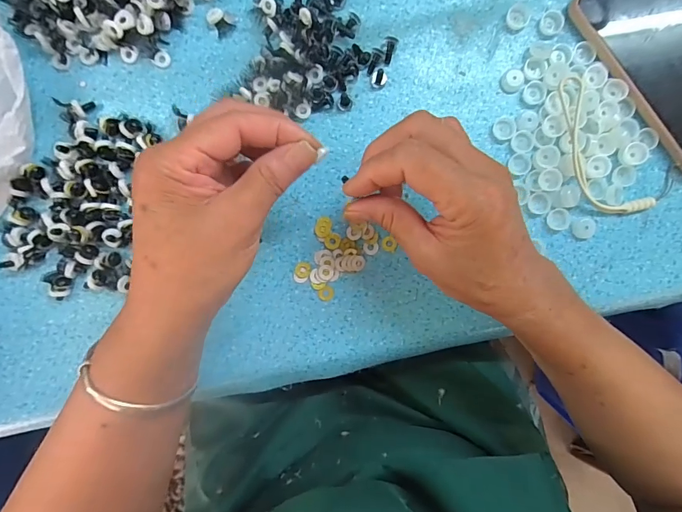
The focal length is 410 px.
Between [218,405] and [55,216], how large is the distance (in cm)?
21.8

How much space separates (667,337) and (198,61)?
0.73 meters

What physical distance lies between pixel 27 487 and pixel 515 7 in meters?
0.43

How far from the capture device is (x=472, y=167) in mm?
206

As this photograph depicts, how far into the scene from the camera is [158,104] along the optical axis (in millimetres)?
313

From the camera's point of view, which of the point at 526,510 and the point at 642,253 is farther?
the point at 642,253

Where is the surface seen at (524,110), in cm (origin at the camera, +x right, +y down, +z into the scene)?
(13.8, -10.9, 29.6)

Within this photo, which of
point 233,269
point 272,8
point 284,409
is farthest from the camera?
point 284,409

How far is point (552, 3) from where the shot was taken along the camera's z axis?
0.959 ft

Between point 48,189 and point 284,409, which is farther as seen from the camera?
point 284,409

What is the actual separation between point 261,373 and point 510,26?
0.32 metres

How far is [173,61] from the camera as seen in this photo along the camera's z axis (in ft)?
1.01

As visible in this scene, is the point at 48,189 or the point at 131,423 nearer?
the point at 131,423

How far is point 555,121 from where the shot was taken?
291 mm

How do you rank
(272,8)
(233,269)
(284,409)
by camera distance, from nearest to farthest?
1. (233,269)
2. (272,8)
3. (284,409)

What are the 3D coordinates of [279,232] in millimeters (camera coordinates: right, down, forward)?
(-45, -18, 313)

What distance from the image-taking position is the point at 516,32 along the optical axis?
0.968ft

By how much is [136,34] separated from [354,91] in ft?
0.51

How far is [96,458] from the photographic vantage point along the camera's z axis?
0.749ft

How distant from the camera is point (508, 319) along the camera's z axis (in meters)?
0.23

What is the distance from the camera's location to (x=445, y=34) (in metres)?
0.30

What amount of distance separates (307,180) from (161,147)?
123 millimetres

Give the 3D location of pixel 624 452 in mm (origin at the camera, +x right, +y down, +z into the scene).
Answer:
(190, 131, 259)
